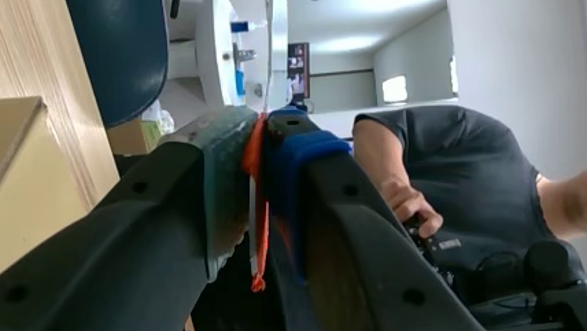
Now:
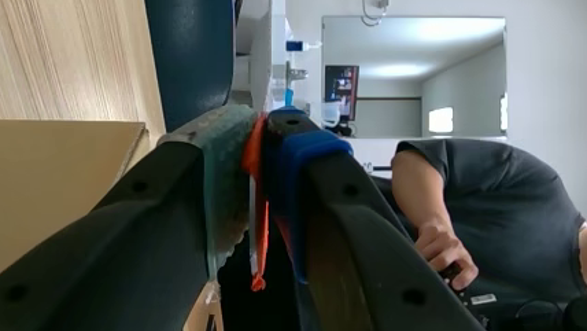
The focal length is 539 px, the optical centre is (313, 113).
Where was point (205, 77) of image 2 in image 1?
[137, 60]
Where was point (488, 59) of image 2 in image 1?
[435, 24]
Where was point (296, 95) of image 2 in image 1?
[247, 77]
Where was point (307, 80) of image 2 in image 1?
[256, 60]
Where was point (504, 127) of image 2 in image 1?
[455, 89]
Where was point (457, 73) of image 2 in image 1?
[406, 41]
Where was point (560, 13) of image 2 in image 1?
out of view
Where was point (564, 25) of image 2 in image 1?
out of view
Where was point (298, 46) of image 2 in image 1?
[243, 26]
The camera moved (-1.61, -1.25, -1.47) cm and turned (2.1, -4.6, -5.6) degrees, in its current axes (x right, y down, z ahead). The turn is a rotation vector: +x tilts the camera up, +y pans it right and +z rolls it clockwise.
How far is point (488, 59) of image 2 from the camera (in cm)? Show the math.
Same point in image 1: (435, 24)
Lens distortion: small
Corrected for the turn = (435, 24) rotated by (-2.1, 4.6, 5.6) degrees = (488, 57)
Disparity in y = 57 − 59 = -2 px, too small to triangulate
Depth ≈ 268.2 cm
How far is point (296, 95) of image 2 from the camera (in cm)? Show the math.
Same point in image 1: (247, 77)
Lens distortion: small
Corrected for the turn = (247, 77) rotated by (-2.1, 4.6, 5.6) degrees = (293, 93)
Disparity in x = 293 − 296 = -3 px, too small to triangulate
Depth ≈ 257.4 cm
